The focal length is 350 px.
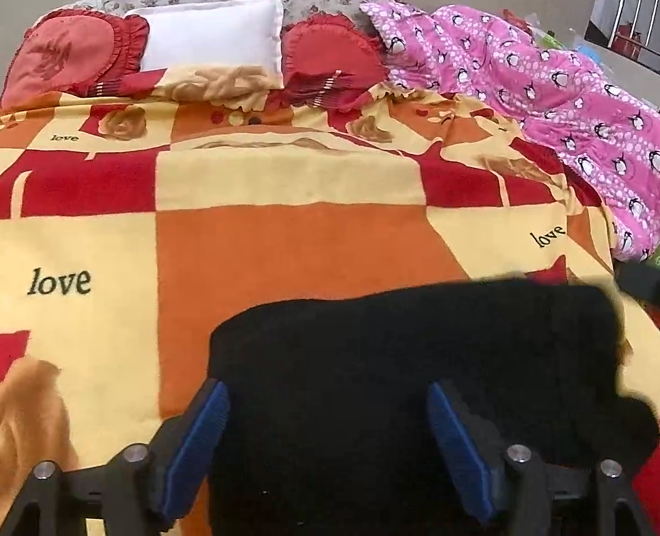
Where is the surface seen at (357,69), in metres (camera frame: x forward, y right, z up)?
(0.735, 0.067, 0.483)

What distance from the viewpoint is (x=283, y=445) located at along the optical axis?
118 millimetres

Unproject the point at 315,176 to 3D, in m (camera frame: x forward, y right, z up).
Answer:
(0.280, -0.012, 0.076)

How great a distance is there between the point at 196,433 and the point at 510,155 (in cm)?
74.5

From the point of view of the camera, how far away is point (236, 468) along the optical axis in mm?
115

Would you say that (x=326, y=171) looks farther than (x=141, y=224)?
Yes

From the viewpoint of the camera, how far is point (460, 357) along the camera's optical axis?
0.488 feet

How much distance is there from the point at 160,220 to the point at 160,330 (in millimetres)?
87

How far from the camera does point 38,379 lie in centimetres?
13.1

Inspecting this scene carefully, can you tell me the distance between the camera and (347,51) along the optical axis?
73.2cm

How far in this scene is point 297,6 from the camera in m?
0.71

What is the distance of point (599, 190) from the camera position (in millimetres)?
648

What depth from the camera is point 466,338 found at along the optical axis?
0.505 ft

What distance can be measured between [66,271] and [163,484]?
0.20 metres

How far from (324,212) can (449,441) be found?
0.687 feet

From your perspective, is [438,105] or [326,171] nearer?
[326,171]

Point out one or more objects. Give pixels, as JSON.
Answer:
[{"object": "pants", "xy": [400, 375]}]
